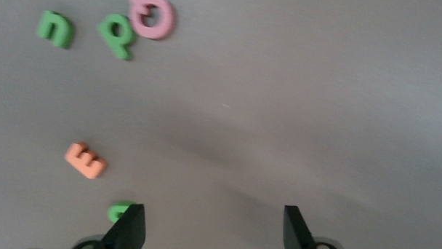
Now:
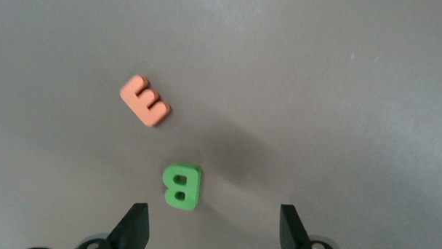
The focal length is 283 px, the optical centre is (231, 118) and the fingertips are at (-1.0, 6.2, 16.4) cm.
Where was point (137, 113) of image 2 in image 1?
[80, 170]
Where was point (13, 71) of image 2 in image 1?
out of view
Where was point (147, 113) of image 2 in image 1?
[88, 169]
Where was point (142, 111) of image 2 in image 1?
[84, 168]
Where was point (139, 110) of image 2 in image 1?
[81, 167]
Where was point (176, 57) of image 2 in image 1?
[101, 124]
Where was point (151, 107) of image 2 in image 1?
[90, 164]
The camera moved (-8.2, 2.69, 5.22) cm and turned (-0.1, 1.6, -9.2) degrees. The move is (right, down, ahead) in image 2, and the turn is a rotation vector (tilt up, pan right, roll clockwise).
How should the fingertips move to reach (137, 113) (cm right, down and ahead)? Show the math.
In image 1: (80, 170)
Lens distortion: small
Without the rotation = (80, 170) rotated by (0.1, -1.6, 9.2) degrees = (63, 144)
Parallax in x = 63 - 137 = -74 px
Pixels from centre = 63 - 231 = -168 px
Depth = (focal length × move right - pixels from centre × move ahead) / parallax = (283 × (-8.2) - (-168) × 5.22) / (-74) = (-2320.6 - (-876.96)) / (-74) = -1443.64 / (-74) = 19.5 cm
Right of the camera = (x - centre x) × depth / focal length = (137 - 231) × 19.5 / 283 = -6.5 cm
Down from the camera = (y - centre y) × depth / focal length = (113 - 118) × 19.5 / 283 = -0.3 cm
Offset = (right, down, depth) - fingertips = (-6.5, -0.3, 19.5) - (-1.0, 6.2, 16.4) = (-5.5, -6.5, 3.1) cm
Between the fingers? no
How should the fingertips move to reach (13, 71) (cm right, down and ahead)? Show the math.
In image 1: out of view, so can't triangulate
Depth by eye ≈ 20.8 cm
Right of the camera ≈ -16.2 cm
Down from the camera ≈ -3.5 cm
Offset = (right, down, depth) - fingertips = (-16.2, -3.5, 20.8) - (-1.0, 6.2, 16.4) = (-15.2, -9.7, 4.4) cm
Between the fingers? no
